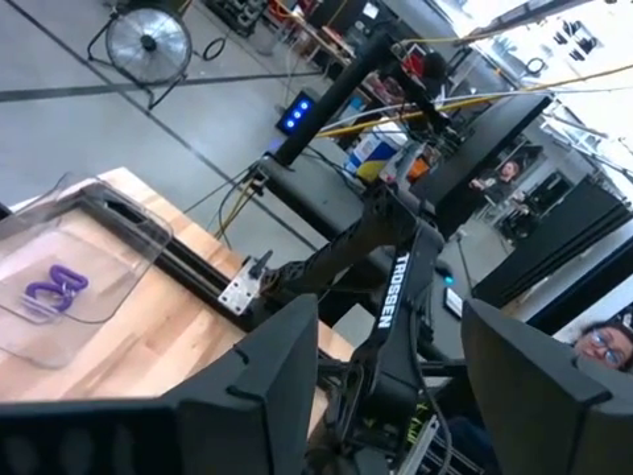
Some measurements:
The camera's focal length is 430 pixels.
**Question:** How far is pixel column 238, row 289 from me, looking through this camera? Reply in plain English.
**Answer:** The z-distance from the camera to pixel column 238, row 289 is 0.83 metres.

**Question:** Is pixel column 8, row 256 or pixel column 393, row 281 the nearer one? Reply in plain English.
**Answer:** Between pixel column 393, row 281 and pixel column 8, row 256, the nearer to the camera turns out to be pixel column 393, row 281.

**Question:** For this image, determine the depth of pixel column 49, row 161. Reply in plain English.
**Answer:** The distance between the lens and pixel column 49, row 161 is 2.11 metres.

**Question:** Check: pixel column 160, row 157 nearer than 4 metres to camera? (Y/N)
**Answer:** Y.

